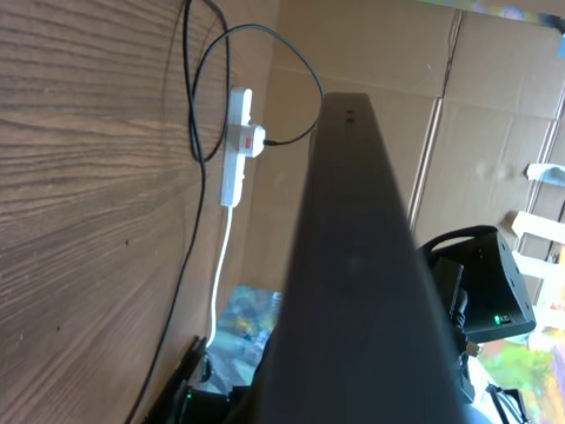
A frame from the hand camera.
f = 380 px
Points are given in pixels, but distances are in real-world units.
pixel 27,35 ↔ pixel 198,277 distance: 47.0 cm
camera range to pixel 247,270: 110.3 cm
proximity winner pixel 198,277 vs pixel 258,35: pixel 198,277
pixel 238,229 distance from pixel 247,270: 21.6 cm
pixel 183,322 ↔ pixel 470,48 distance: 90.4 cm
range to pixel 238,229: 92.7 cm
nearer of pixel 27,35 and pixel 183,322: pixel 27,35
